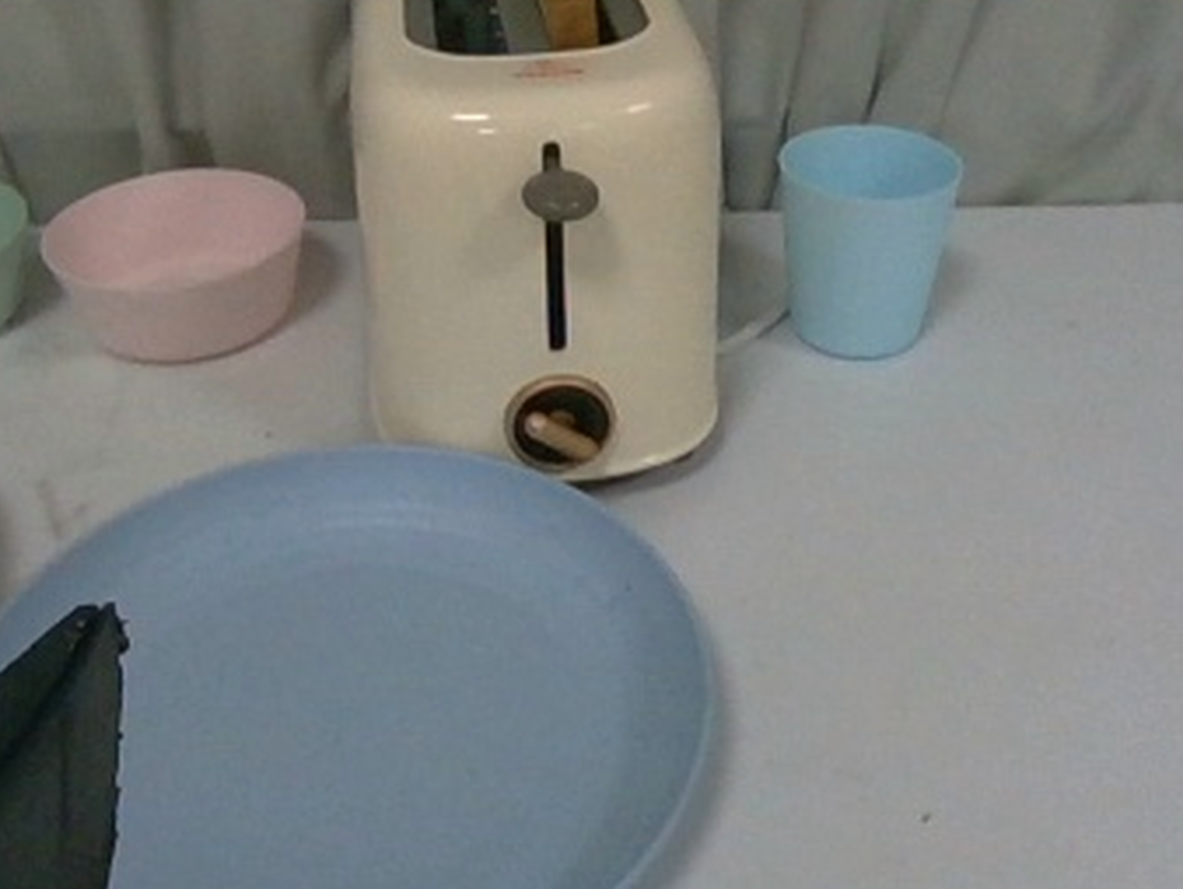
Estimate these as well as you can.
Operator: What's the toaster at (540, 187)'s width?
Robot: Roughly 12.7 cm.
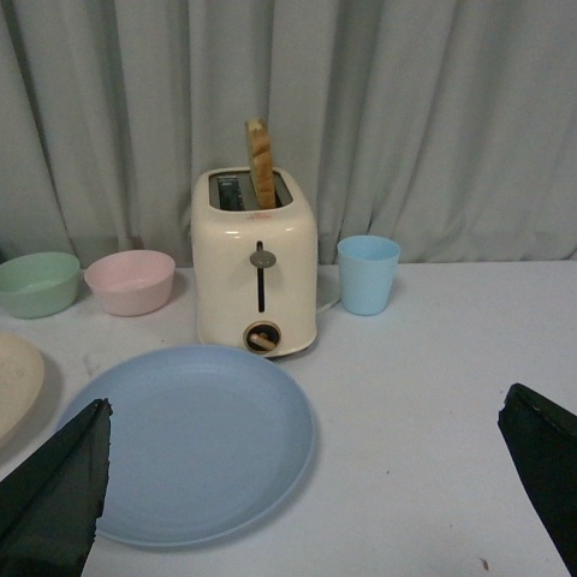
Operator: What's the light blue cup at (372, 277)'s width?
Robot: Roughly 6.5 cm.
